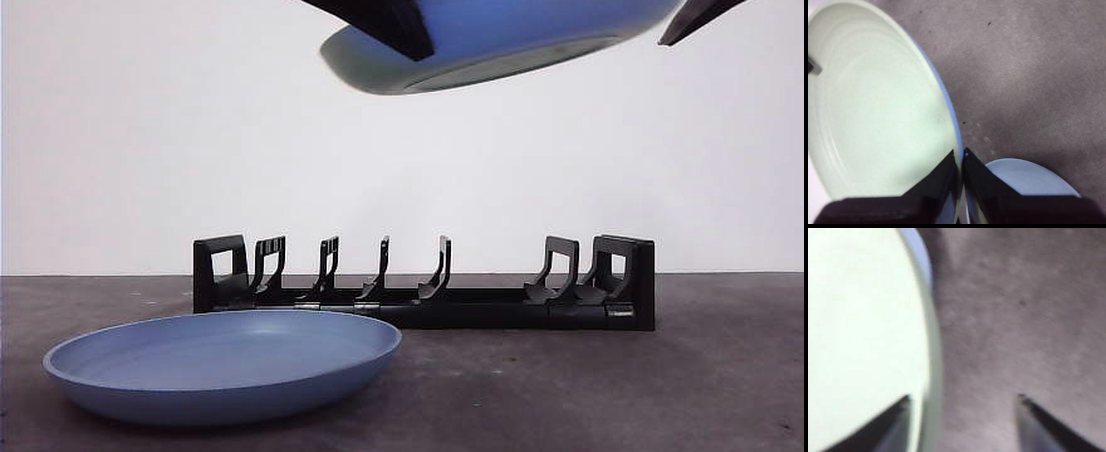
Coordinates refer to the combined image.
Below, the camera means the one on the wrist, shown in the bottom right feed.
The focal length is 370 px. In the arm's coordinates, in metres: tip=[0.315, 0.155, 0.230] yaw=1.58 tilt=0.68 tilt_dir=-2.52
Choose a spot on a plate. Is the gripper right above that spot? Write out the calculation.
Plate: at (824, 317)
Spot straight below the gripper: (1069, 399)
Gap right in the image ≈ -0.114 m
Gap up in the image ≈ 0.048 m
Image right, in the arm's axes = (cos(yaw), sin(yaw)) = (cos(1.58), sin(1.58)) = (-0.009, 1.000)
Image up, in the arm's axes = (-sin(yaw), cos(yaw)) = (-1.000, -0.009)
Move = gap right × image right + gap up × image up = -0.114 × (-0.009, 1.000) + 0.048 × (-1.000, -0.009) = (-0.047, -0.114) m
New position = tip + move = (0.315, 0.155) + (-0.047, -0.114) = (0.268, 0.041) m
Distance to move = √((-0.047)² + (-0.114)²) = 0.123 m
Lined up (within 0.02 m)? 0.123 ≥ 0.02, so no
